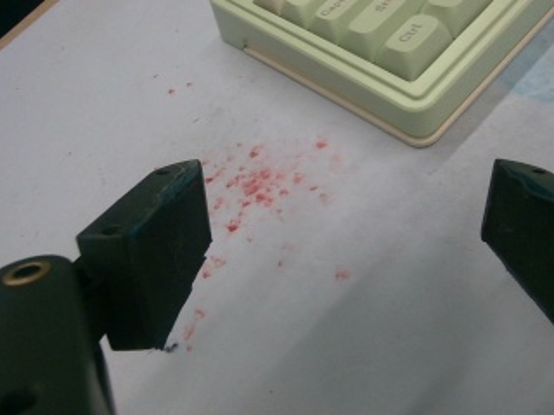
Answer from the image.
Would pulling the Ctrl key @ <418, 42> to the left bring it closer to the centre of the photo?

yes

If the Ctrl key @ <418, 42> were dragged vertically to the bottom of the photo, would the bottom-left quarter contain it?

no

